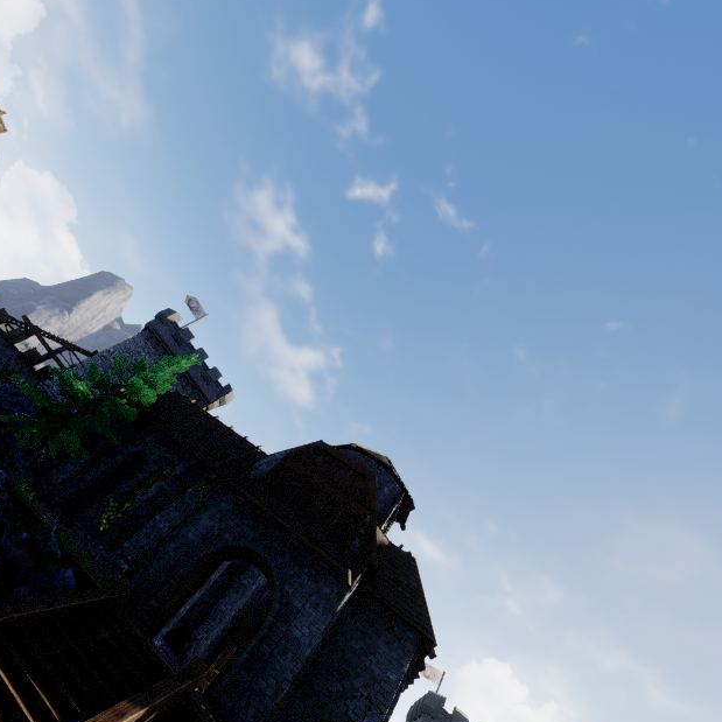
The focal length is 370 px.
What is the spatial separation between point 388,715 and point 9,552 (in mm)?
12951

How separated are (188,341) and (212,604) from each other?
90.4 ft

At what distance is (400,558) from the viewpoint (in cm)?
1761

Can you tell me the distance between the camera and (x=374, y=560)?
13.4 meters

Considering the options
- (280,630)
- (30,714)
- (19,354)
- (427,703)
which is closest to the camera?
(30,714)

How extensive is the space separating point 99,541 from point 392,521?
14.6m

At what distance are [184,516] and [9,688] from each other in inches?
435

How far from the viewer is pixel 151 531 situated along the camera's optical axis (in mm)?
16170

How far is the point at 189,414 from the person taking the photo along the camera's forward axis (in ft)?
73.9

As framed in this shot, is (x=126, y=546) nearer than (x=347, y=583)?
No

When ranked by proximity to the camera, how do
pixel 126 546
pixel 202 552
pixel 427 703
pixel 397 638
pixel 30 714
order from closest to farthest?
pixel 30 714
pixel 202 552
pixel 397 638
pixel 126 546
pixel 427 703

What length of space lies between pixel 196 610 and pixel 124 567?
239 inches

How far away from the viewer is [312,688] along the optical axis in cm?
1286

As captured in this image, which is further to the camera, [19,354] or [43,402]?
[19,354]

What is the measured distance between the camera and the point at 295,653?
11.1m

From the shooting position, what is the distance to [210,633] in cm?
1794

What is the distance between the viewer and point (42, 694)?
21.1 feet

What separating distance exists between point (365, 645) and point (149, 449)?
1398cm

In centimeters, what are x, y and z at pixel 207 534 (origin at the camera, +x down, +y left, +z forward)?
(645, 568, 1360)

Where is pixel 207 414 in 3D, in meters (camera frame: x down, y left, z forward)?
(3.47, 9.73, 23.41)

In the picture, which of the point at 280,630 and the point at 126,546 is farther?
the point at 126,546

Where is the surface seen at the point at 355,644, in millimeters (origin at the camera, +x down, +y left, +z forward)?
(10761, 232, 13943)

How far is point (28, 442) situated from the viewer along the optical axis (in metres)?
15.4
